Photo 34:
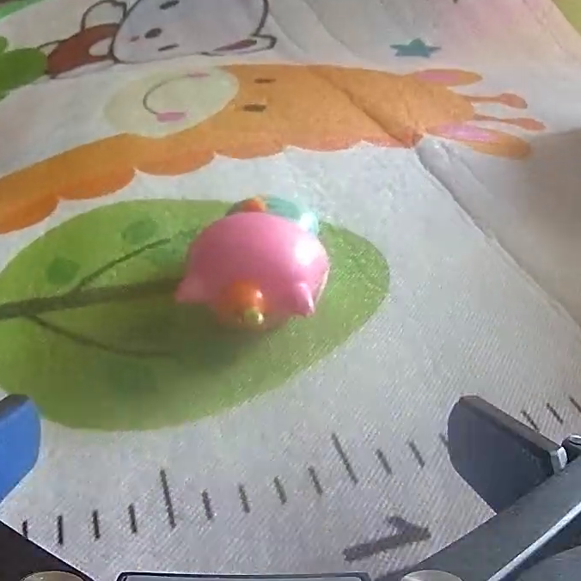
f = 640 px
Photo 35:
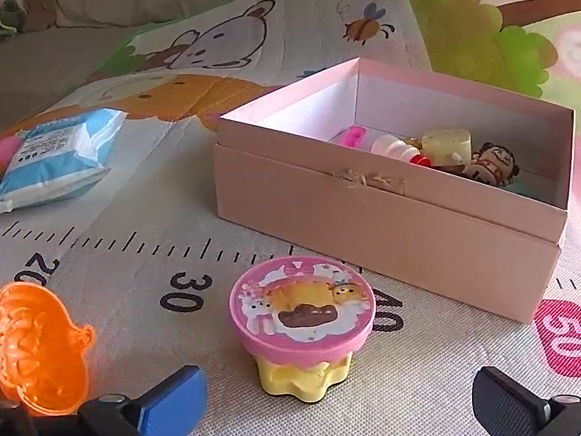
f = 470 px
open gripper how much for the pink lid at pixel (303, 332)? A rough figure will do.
5 cm
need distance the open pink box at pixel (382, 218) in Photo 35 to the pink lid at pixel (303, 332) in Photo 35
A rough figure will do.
9 cm
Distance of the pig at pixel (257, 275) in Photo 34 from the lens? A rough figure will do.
21 cm
